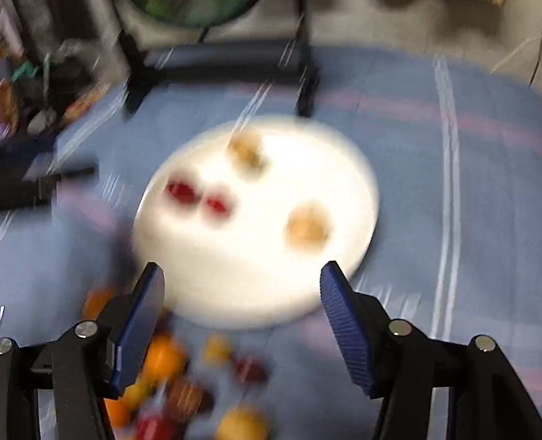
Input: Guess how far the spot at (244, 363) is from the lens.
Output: approx. 23.2 centimeters
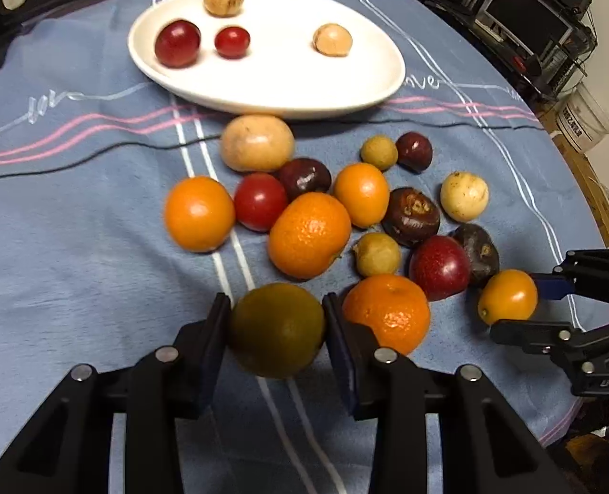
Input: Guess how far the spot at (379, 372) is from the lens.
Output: approx. 7.6 centimeters
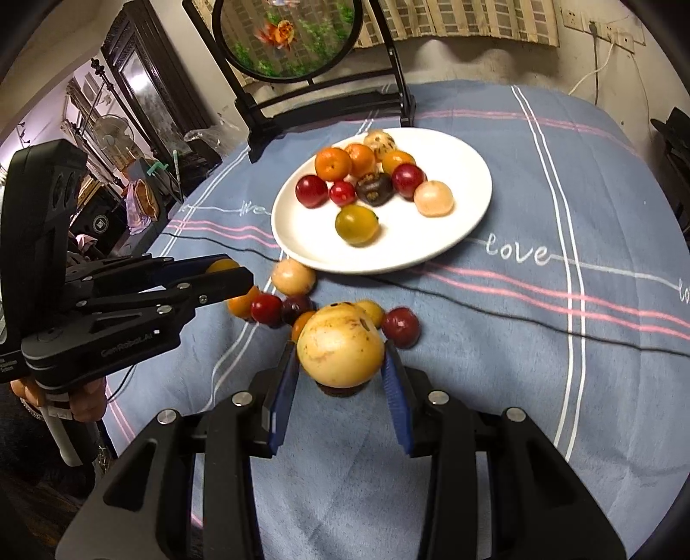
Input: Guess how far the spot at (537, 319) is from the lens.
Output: approx. 16.6 centimeters
